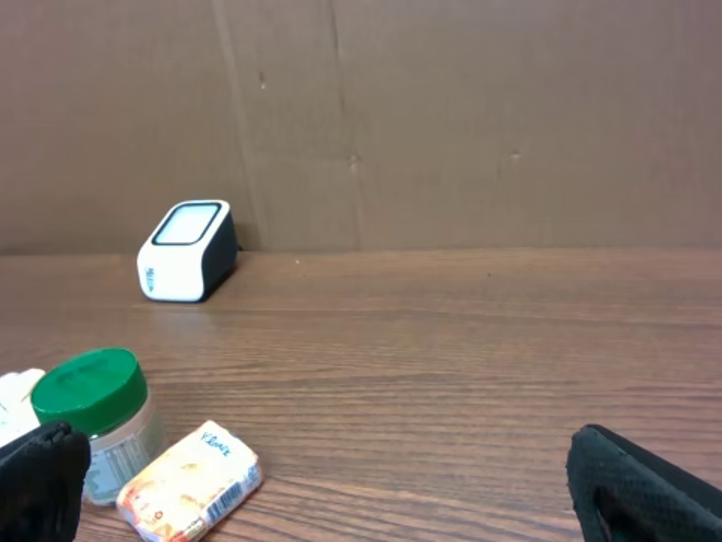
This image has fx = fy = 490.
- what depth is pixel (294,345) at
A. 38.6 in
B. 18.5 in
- B. 18.5 in
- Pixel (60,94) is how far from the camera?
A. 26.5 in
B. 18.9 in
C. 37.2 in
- A. 26.5 in
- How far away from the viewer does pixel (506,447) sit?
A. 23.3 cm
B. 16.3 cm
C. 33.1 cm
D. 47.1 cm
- C. 33.1 cm
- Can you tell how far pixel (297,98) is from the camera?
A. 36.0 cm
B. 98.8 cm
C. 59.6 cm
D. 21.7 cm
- C. 59.6 cm
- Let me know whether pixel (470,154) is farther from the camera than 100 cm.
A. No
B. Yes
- A. No
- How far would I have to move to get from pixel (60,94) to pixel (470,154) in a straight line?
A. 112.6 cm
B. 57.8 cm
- B. 57.8 cm
